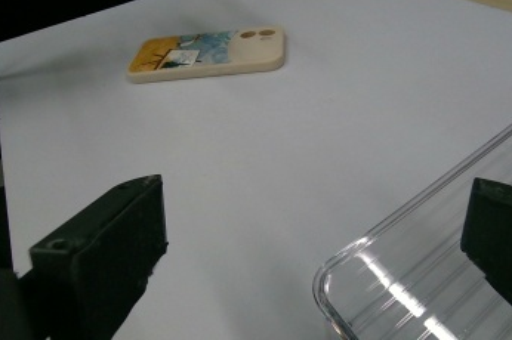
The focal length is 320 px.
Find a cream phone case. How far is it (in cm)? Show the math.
Location: (247, 51)
Edge pixels: (130, 62), (283, 46)
Span in the image = √((283 − 130)² + (62 − 46)²) = 154 px
Real span ≈ 16.9 cm
Depth = focal length × real span ÷ span in the image = 320 × 16.9 ÷ 154 = 35.1 cm
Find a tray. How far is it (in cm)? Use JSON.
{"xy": [401, 289], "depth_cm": 16.7}
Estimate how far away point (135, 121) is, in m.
0.296
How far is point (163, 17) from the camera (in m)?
0.448
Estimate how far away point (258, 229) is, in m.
0.202
